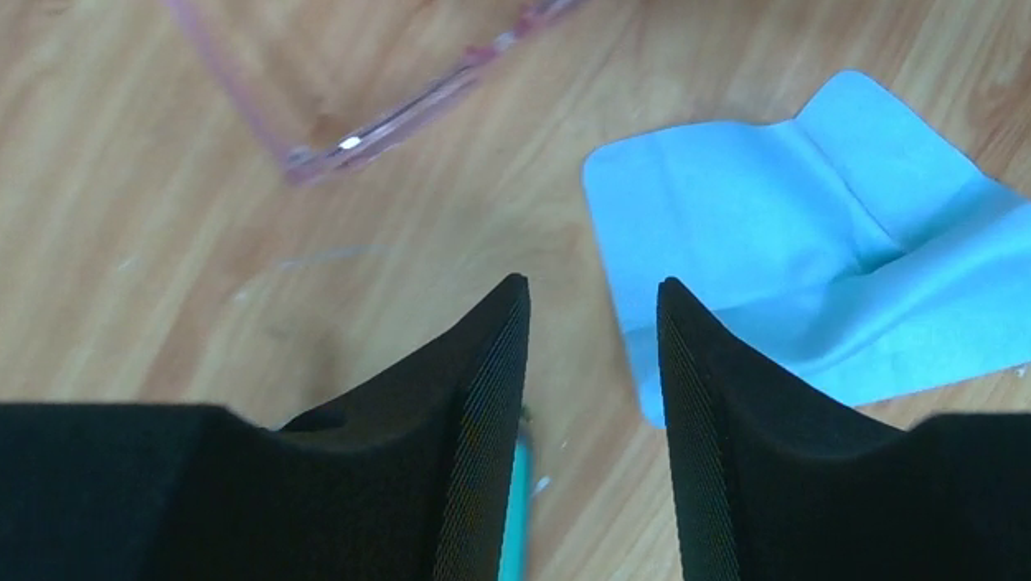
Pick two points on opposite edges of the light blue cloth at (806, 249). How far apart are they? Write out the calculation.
Real size ≈ 13.2 cm
Endpoints: (613, 298), (1019, 196)
Apparent size = √((1019 - 613)² + (298 - 196)²) = 419 px
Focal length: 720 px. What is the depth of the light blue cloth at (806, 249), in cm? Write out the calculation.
Distance from the camera = focal length × real size / apparent size = 720 × 13.2 / 419 = 22.7 cm
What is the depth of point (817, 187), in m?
0.231
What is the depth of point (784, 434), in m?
0.068
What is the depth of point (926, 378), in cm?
23.5
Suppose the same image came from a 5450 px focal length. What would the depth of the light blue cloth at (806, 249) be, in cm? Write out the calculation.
Distance from the camera = focal length × real size / apparent size = 5450 × 13.2 / 419 = 171.7 cm
